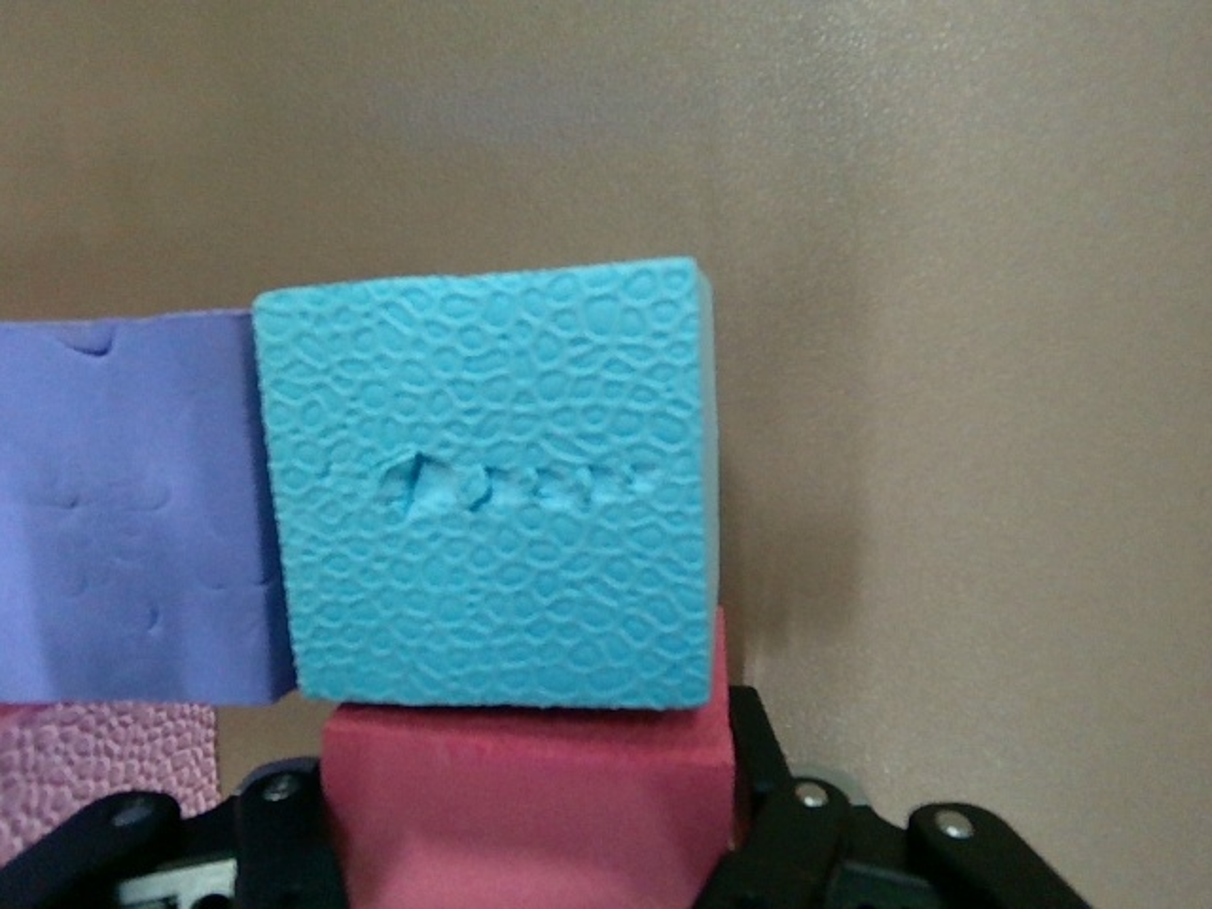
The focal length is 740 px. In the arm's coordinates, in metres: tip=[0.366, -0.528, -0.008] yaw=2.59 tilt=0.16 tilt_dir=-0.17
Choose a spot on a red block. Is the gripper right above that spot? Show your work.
Red block: at (533, 798)
Spot straight below the gripper: (566, 739)
Gap right in the picture ≈ 0.009 m (measured in the arm's xy plane; from this camera angle, the point appears left of the landing spot)
Gap up in the picture ≈ 0.023 m (measured in the arm's xy plane; from this camera angle, the point appears below the landing spot)
Picture right, in the arm's axes = (cos(yaw), sin(yaw)) = (cos(2.59), sin(2.59)) = (-0.852, 0.524)
Picture up, in the arm's axes = (-sin(yaw), cos(yaw)) = (-0.524, -0.852)
Move = gap right * picture right + gap up * picture up = 0.009 * (-0.852, 0.524) + 0.023 * (-0.524, -0.852) = (-0.020, -0.015) m
Target = tip + move = (0.366, -0.528) + (-0.020, -0.015) = (0.346, -0.543) m
Length of the move = sqrt((-0.020)^2 + (-0.015)^2) = 0.025 m
Lined up (within 0.02 m)? 0.025 >= 0.02, so no
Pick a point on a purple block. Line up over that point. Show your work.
Purple block: at (122, 504)
Spot straight below the gripper: (566, 739)
Gap right in the picture ≈ -0.052 m
Gap up in the picture ≈ 0.065 m
Picture right, in the arm's axes = (cos(yaw), sin(yaw)) = (cos(2.59), sin(2.59)) = (-0.852, 0.524)
Picture up, in the arm's axes = (-sin(yaw), cos(yaw)) = (-0.524, -0.852)
Move = gap right * picture right + gap up * picture up = -0.052 * (-0.852, 0.524) + 0.065 * (-0.524, -0.852) = (0.010, -0.083) m
Target = tip + move = (0.366, -0.528) + (0.010, -0.083) = (0.376, -0.611) m
Length of the move = sqrt(0.010^2 + (-0.083)^2) = 0.084 m
Lined up before moving (within 0.02 m)? 0.084 >= 0.02, so no
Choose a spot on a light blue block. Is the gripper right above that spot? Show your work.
Light blue block: at (489, 504)
Spot straight below the gripper: (566, 739)
Gap right in the picture ≈ 0.005 m (measured in the arm's xy plane; from this camera angle, the point appears left of the landing spot)
Gap up in the picture ≈ 0.066 m
Picture right, in the arm's axes = (cos(yaw), sin(yaw)) = (cos(2.59), sin(2.59)) = (-0.852, 0.524)
Picture up, in the arm's axes = (-sin(yaw), cos(yaw)) = (-0.524, -0.852)
Move = gap right * picture right + gap up * picture up = 0.005 * (-0.852, 0.524) + 0.066 * (-0.524, -0.852) = (-0.039, -0.054) m
Target = tip + move = (0.366, -0.528) + (-0.039, -0.054) = (0.327, -0.582) m
Length of the move = sqrt((-0.039)^2 + (-0.054)^2) = 0.067 m
Lined up (within 0.02 m)? 0.067 >= 0.02, so no
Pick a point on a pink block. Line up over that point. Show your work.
Pink block: at (105, 748)
Spot straight below the gripper: (566, 739)
Gap right in the picture ≈ -0.088 m
Gap up in the picture ≈ 0.009 m
Picture right, in the arm's axes = (cos(yaw), sin(yaw)) = (cos(2.59), sin(2.59)) = (-0.852, 0.524)
Picture up, in the arm's axes = (-sin(yaw), cos(yaw)) = (-0.524, -0.852)
Move = gap right * picture right + gap up * picture up = -0.088 * (-0.852, 0.524) + 0.009 * (-0.524, -0.852) = (0.070, -0.054) m
Target = tip + move = (0.366, -0.528) + (0.070, -0.054) = (0.436, -0.582) m
Length of the move = sqrt(0.070^2 + (-0.054)^2) = 0.088 m
Lined up before moving (within 0.02 m)? 0.088 >= 0.02, so no
